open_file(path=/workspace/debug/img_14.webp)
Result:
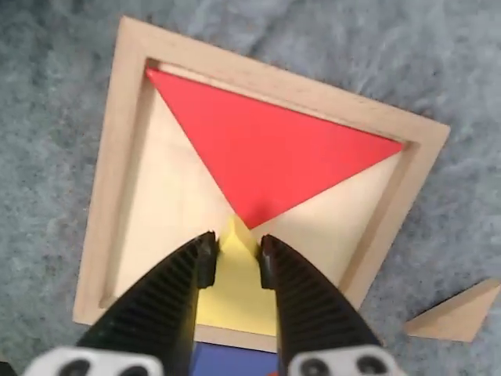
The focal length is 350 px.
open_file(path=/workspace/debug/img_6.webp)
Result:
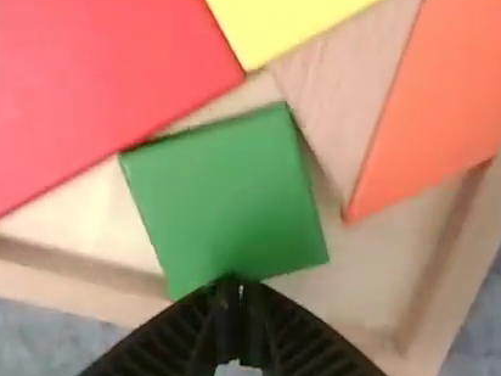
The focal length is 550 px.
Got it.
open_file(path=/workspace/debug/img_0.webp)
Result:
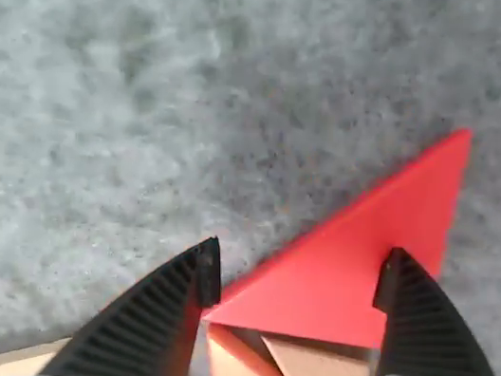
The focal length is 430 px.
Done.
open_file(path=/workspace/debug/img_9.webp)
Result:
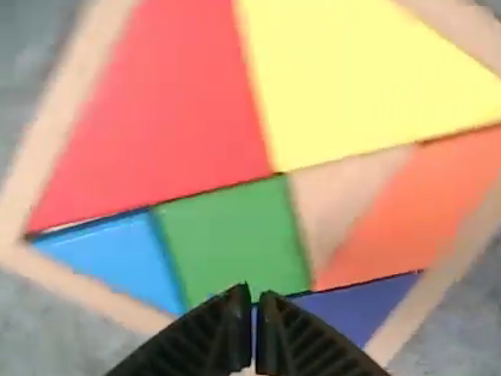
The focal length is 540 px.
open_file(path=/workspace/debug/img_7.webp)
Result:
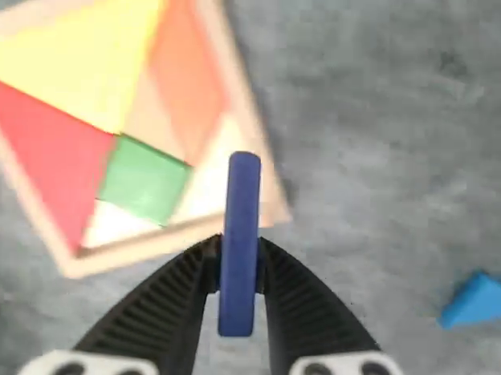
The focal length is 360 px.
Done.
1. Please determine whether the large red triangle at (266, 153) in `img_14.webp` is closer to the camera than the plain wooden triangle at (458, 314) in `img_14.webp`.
yes
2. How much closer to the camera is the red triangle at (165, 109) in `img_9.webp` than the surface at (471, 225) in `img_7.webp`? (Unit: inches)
1.5
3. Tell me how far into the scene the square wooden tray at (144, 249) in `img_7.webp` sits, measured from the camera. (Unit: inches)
7.2
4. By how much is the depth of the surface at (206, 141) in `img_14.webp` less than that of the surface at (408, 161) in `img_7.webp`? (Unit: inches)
1.6
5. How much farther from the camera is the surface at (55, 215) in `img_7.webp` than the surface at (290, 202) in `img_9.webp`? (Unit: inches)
1.2
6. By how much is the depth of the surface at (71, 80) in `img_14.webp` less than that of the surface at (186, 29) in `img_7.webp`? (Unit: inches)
0.9
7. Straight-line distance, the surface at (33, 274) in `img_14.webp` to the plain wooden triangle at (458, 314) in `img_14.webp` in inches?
7.6
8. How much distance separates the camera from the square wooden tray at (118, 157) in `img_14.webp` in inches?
5.1
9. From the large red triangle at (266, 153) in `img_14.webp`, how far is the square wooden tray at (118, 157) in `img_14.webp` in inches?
2.1
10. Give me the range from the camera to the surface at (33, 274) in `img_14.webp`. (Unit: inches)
5.9
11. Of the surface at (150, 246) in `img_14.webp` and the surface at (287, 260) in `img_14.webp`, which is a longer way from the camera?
surface at (150, 246) in `img_14.webp`
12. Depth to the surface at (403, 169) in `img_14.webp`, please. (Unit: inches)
5.5
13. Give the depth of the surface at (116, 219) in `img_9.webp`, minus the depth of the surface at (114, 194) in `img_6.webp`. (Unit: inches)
1.1
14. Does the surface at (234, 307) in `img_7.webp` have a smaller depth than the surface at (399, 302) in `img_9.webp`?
yes
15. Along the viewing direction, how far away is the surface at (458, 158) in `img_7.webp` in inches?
6.6
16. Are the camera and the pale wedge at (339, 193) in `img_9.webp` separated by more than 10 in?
no
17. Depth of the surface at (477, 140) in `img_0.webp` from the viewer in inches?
4.8
